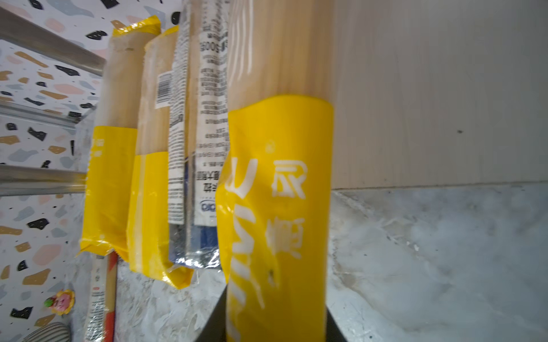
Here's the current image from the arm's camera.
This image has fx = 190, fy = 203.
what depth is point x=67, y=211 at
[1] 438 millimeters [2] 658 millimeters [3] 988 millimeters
[2]
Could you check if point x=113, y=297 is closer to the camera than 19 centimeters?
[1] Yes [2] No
[2]
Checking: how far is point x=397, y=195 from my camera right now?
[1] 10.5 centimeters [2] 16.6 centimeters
[2]
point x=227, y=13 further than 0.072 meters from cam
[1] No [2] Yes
[2]
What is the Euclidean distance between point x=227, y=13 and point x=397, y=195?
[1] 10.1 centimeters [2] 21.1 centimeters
[2]
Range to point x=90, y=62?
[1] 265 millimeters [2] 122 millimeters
[1]
